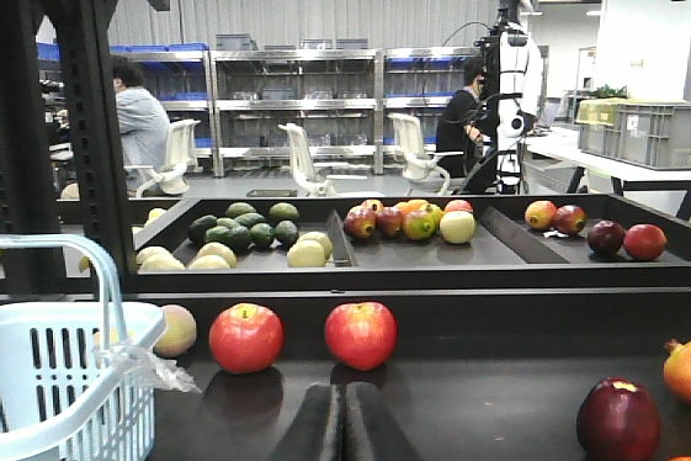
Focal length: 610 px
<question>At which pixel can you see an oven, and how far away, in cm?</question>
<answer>Not visible</answer>
<question>Depth reading at the bright red fruit at (x=246, y=337)?</question>
<answer>About 77.9 centimetres</answer>
